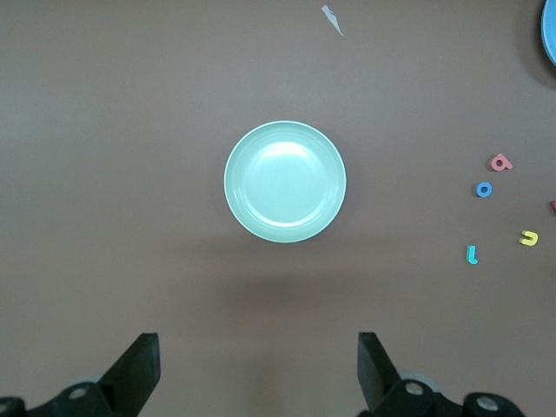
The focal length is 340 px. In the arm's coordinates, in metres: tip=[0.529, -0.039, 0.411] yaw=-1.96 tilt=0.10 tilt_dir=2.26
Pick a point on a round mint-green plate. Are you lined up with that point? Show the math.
Round mint-green plate: at (284, 174)
Going straight down, the gripper lands at: (286, 205)
Gap right in the image ≈ -0.001 m
Gap up in the image ≈ 0.053 m
Image right, in the arm's axes = (cos(yaw), sin(yaw)) = (cos(-1.96), sin(-1.96)) = (-0.379, -0.925)
Image up, in the arm's axes = (-sin(yaw), cos(yaw)) = (0.925, -0.379)
Move = gap right × image right + gap up × image up = -0.001 × (-0.379, -0.925) + 0.053 × (0.925, -0.379) = (0.049, -0.019) m
Goal = tip + move = (0.529, -0.039) + (0.049, -0.019) = (0.578, -0.058) m
Distance to move = √(0.049² + (-0.019)²) = 0.053 m
Lined up (within 0.02 m)? 0.053 ≥ 0.02, so no
